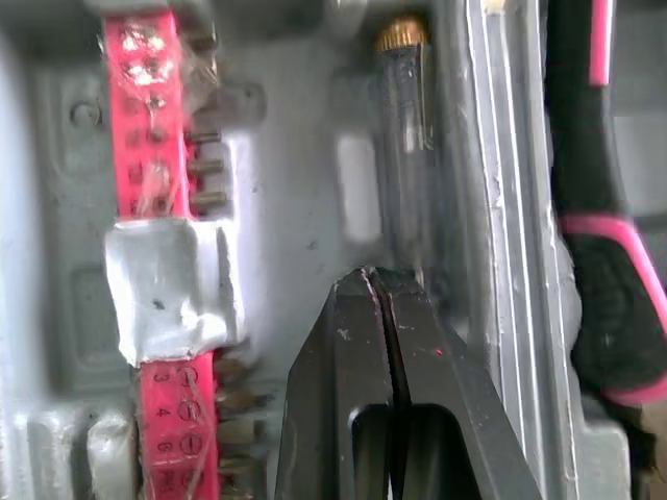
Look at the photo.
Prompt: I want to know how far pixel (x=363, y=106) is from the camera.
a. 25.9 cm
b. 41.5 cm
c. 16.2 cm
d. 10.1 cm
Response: d

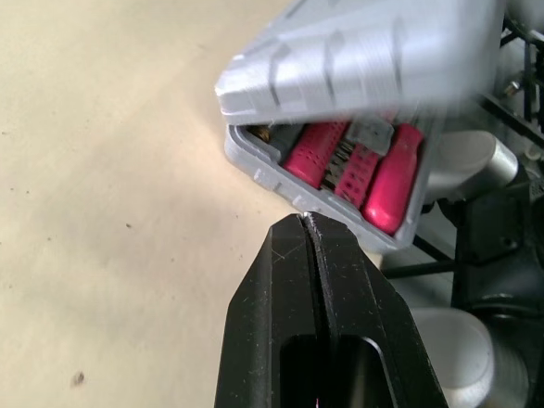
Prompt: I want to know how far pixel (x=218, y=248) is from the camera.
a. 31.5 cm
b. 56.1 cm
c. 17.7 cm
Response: c

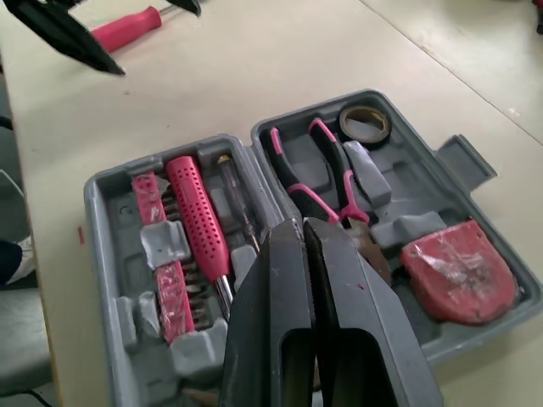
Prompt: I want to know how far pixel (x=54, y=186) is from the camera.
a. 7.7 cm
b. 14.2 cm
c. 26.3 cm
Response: c

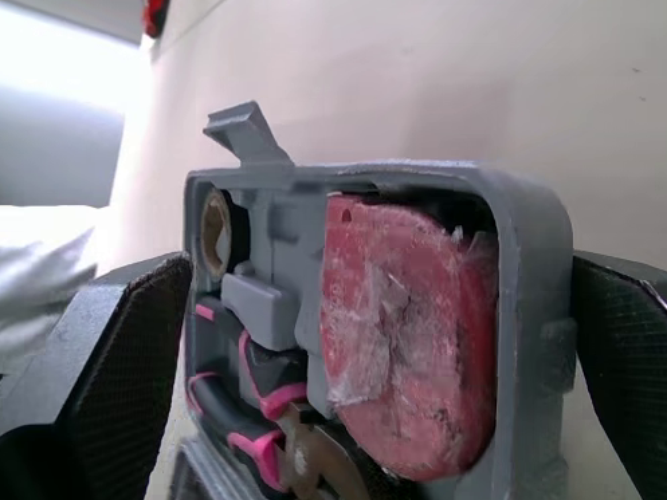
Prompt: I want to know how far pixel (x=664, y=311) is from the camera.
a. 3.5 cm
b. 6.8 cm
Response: b

